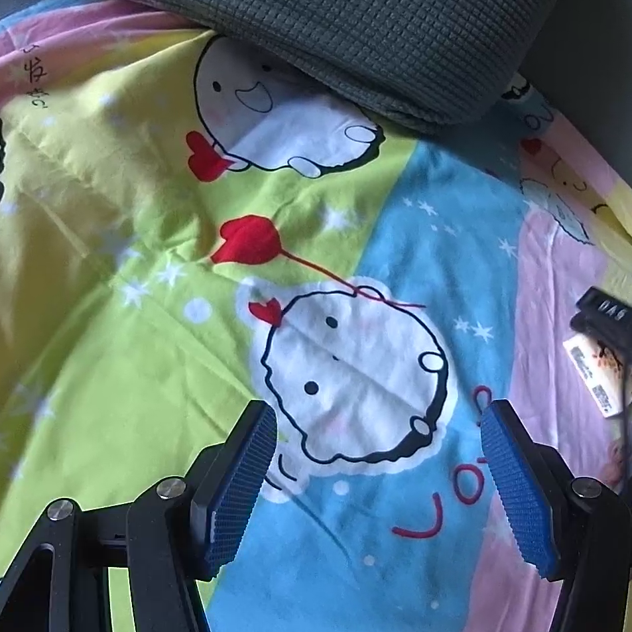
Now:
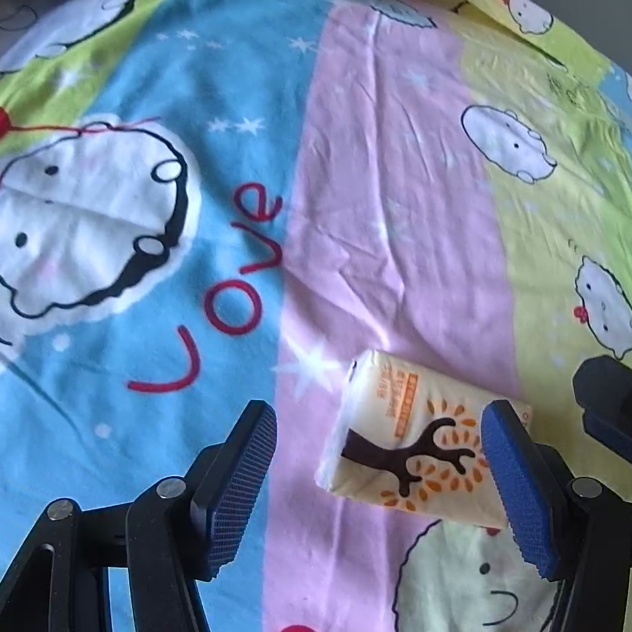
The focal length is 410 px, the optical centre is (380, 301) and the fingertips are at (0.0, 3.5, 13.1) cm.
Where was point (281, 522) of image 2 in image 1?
[471, 628]
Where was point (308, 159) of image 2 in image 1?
[517, 371]
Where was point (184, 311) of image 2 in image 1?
[440, 483]
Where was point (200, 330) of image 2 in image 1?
[448, 498]
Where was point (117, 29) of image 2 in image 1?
[372, 176]
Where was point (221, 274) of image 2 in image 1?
[464, 459]
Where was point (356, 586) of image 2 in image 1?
out of view
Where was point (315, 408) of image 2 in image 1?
[499, 556]
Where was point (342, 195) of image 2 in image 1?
[535, 404]
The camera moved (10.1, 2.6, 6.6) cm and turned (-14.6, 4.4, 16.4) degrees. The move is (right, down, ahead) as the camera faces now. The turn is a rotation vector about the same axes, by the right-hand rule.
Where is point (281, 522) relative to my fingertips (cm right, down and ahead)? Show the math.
Match in image 1: (471, 628)
Lens distortion: too large to triangulate
Depth by eye ≈ 12.1 cm
Right of the camera ≈ -3.3 cm
Down from the camera ≈ 7.4 cm
Offset = (right, down, depth) - fingertips = (-3.3, 7.4, 12.1) - (0.0, 3.5, 13.1) = (-3.3, 3.9, -1.0) cm
If I closed now, would that point be between the fingertips? no
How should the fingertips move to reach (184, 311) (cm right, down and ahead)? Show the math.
Match in image 1: (440, 483)
Lens distortion: too large to triangulate
Depth by eye ≈ 13.6 cm
Right of the camera ≈ -7.1 cm
Down from the camera ≈ 0.3 cm
Offset = (right, down, depth) - fingertips = (-7.1, 0.3, 13.6) - (0.0, 3.5, 13.1) = (-7.1, -3.2, 0.5) cm
If I closed now, would that point be between the fingertips? no
